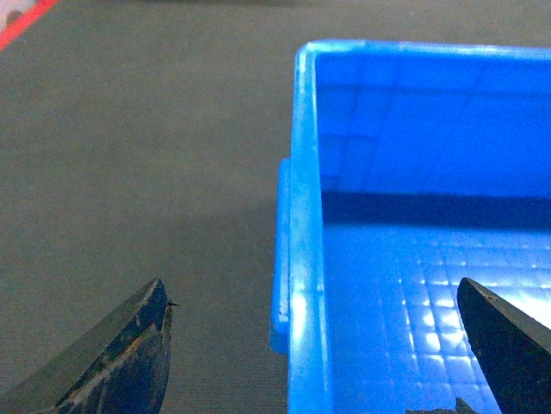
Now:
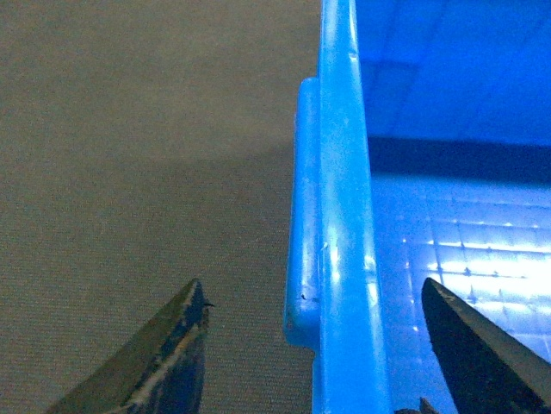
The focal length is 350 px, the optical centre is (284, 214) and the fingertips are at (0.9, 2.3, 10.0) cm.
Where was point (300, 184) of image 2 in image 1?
[279, 236]
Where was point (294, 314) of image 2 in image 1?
[275, 325]
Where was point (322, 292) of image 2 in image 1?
[290, 308]
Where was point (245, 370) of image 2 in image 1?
[242, 396]
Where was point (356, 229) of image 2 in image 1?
[311, 266]
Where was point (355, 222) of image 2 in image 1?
[310, 262]
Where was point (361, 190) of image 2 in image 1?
[316, 240]
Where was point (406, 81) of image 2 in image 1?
[370, 149]
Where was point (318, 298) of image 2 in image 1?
[288, 313]
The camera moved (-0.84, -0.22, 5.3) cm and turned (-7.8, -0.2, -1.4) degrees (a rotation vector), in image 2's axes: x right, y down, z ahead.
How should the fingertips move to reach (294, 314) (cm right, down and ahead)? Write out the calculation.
Same point in image 1: (275, 325)
Lens distortion: small
Corrected for the turn = (275, 325) rotated by (7.8, 0.2, 1.4) degrees = (274, 274)
Parallax in y = 274 - 314 = -40 px
Pixels from centre = 274 - 214 = 60 px
Depth = (focal length * move down - pixels from centre * move ahead) / parallax = (350 * (-0.22) - 60 * 5.3) / (-40) = (-77 - 318) / (-40) = -395 / (-40) = 9.9 cm
Right of the camera = (x - centre x) * depth / focal length = (294 - 284) * 9.9 / 350 = 0.3 cm
Down from the camera = (y - centre y) * depth / focal length = (314 - 214) * 9.9 / 350 = 2.8 cm
From the fingertips = (right, down, depth) - fingertips = (0.3, 2.8, 9.9) - (0.9, 2.3, 10.0) = (-0.6, 0.5, -0.1) cm
Between the fingers? yes
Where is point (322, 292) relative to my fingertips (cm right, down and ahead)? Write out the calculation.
Same point in image 1: (290, 308)
Lens distortion: small
Corrected for the turn = (290, 308) rotated by (7.8, 0.2, 1.4) degrees = (289, 259)
Parallax in x = 289 - 322 = -33 px
Pixels from centre = 289 - 284 = 5 px
Depth = (focal length * move right - pixels from centre * move ahead) / parallax = (350 * (-0.84) - 5 * 5.3) / (-33) = (-294 - 26.5) / (-33) = -320.5 / (-33) = 9.7 cm
Right of the camera = (x - centre x) * depth / focal length = (322 - 284) * 9.7 / 350 = 1.1 cm
Down from the camera = (y - centre y) * depth / focal length = (292 - 214) * 9.7 / 350 = 2.2 cm
From the fingertips = (right, down, depth) - fingertips = (1.1, 2.2, 9.7) - (0.9, 2.3, 10.0) = (0.2, -0.1, -0.3) cm
Between the fingers? yes
